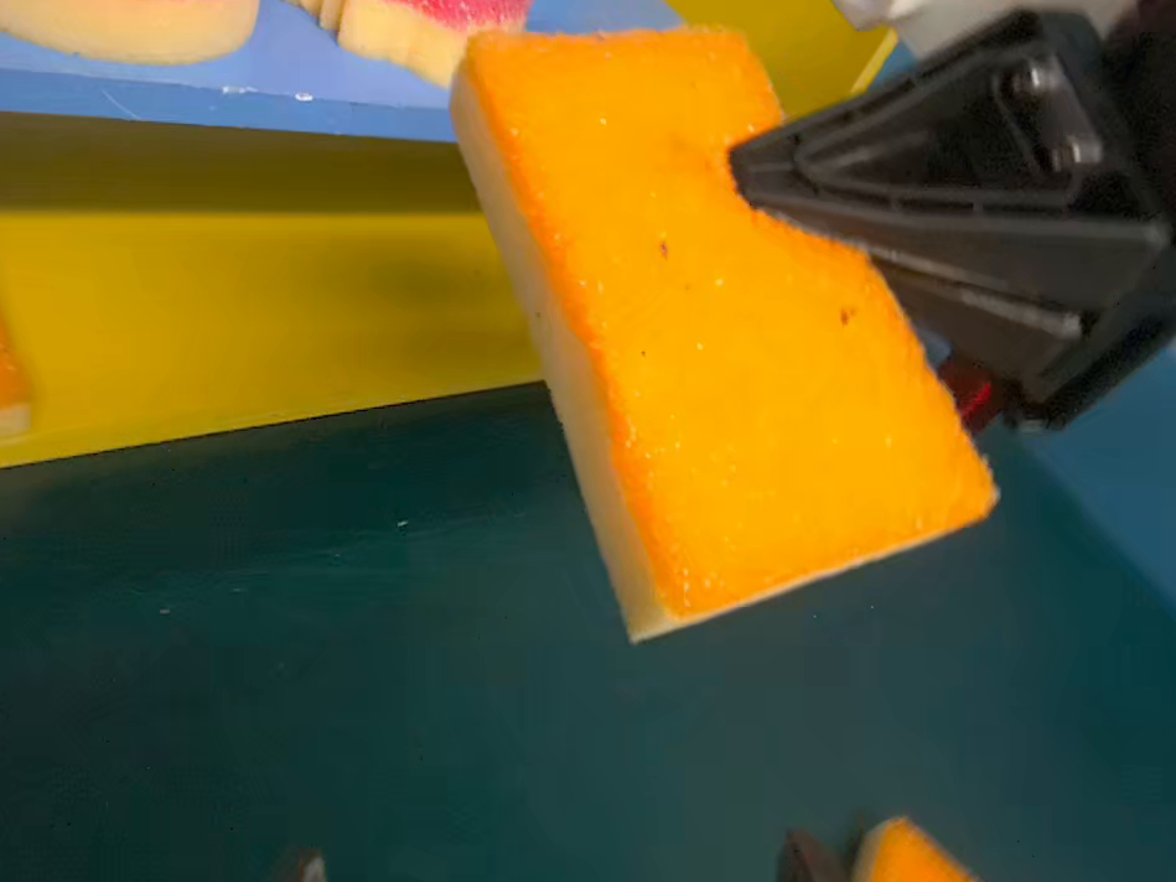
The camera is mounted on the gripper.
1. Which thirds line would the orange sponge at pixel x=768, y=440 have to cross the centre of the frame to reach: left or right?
Left.
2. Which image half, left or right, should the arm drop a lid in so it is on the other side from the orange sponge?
Left.
